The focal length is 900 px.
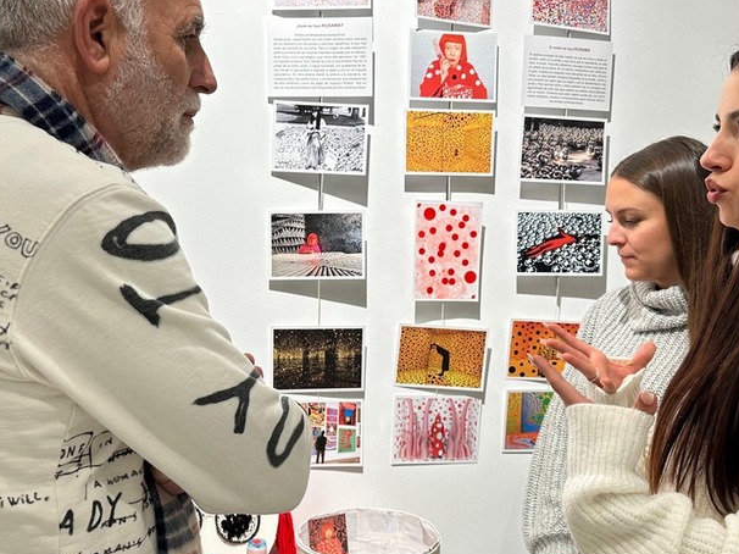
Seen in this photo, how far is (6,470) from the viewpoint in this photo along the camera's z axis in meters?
0.93

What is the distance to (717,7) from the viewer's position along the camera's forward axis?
7.81 feet

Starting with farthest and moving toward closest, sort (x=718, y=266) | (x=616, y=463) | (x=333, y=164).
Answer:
(x=333, y=164), (x=718, y=266), (x=616, y=463)

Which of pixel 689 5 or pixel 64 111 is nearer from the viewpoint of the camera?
pixel 64 111

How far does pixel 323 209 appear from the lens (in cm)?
218

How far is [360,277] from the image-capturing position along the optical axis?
2201mm

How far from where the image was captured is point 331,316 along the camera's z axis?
220cm

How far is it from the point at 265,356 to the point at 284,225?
0.32 m

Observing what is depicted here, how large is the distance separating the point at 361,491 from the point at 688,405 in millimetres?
1244

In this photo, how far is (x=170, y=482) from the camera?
1042mm

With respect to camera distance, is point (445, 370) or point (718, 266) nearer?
point (718, 266)

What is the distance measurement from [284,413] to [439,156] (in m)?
1.29

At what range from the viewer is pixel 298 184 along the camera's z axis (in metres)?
2.17

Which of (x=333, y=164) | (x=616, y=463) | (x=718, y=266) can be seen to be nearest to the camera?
(x=616, y=463)

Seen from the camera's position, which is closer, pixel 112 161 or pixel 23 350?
pixel 23 350

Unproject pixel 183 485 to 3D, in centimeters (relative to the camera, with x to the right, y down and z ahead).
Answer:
(-20, 22, 96)

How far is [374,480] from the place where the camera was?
2256 mm

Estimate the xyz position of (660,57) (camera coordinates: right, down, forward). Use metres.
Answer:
(0.75, -0.56, 2.36)

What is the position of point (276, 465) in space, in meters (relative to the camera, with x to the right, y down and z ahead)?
(-0.11, 0.21, 1.01)

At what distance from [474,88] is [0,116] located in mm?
1429

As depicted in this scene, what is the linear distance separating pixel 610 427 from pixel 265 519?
1205 mm

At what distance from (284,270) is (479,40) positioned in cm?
73

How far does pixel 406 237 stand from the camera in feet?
7.31
